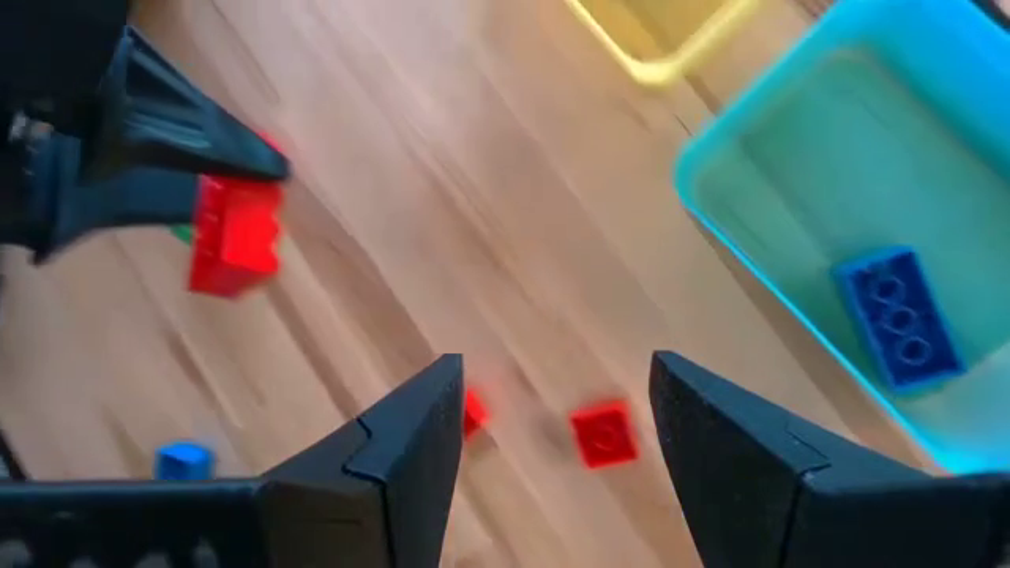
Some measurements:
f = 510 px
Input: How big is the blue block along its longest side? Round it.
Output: 0.07 metres
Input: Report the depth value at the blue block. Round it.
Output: 0.25 metres
